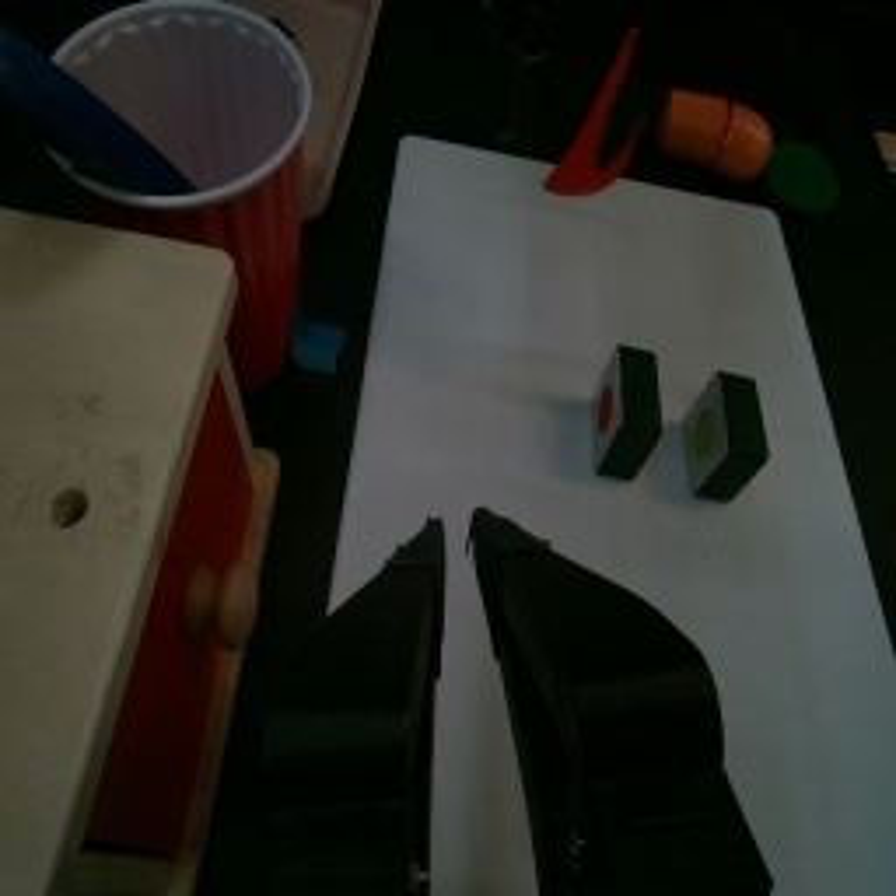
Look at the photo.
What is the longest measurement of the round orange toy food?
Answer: 2.9 inches
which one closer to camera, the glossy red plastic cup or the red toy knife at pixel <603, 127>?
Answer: The glossy red plastic cup
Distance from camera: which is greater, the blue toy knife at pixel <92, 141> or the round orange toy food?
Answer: The round orange toy food
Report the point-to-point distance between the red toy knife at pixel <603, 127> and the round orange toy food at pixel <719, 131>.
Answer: 3.0 inches
